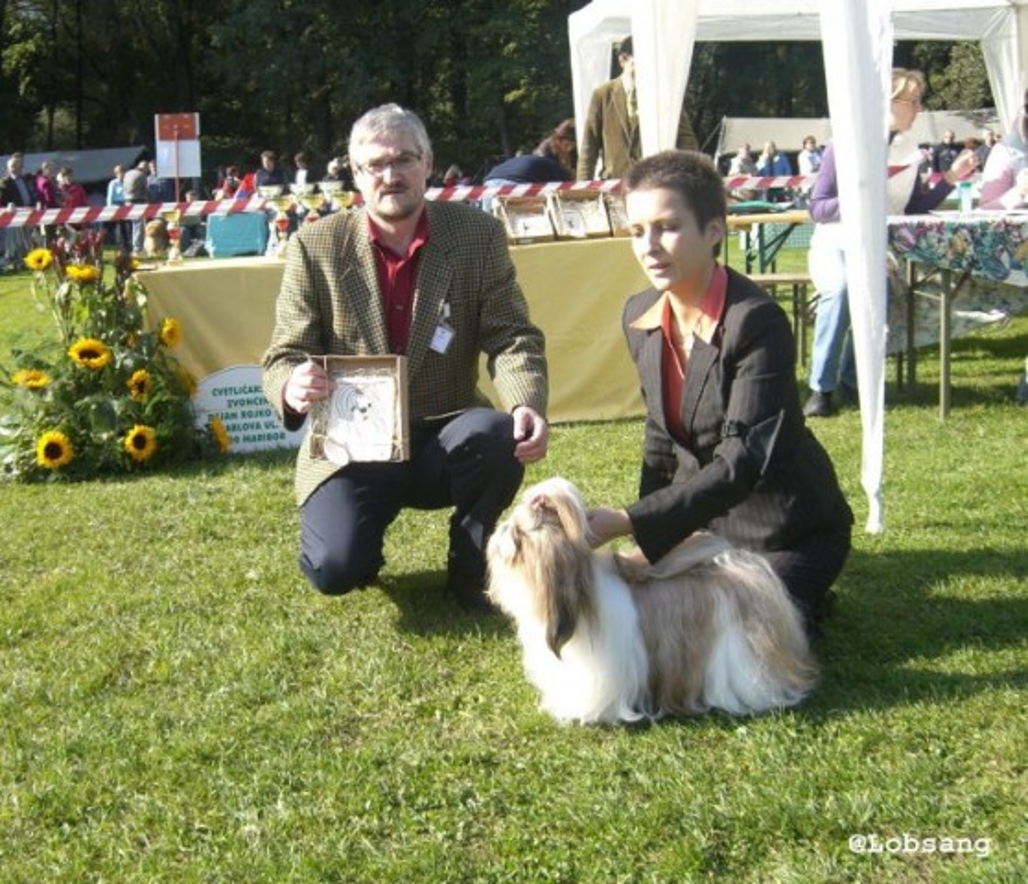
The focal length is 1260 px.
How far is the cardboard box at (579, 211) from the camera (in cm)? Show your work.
Edge pixels: (550, 214), (608, 214)
True size ≈ 27.6 cm
Size in pixels = 608 - 550 = 58 px
Depth = focal length × true size / size in pixels = 1260 × 27.6 / 58 = 599.6 cm
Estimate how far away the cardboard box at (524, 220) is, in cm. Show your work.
Edge pixels: (495, 216), (551, 216)
True size ≈ 26.0 cm
Size in pixels = 551 - 495 = 56 px
Depth = focal length × true size / size in pixels = 1260 × 26.0 / 56 = 585.0 cm
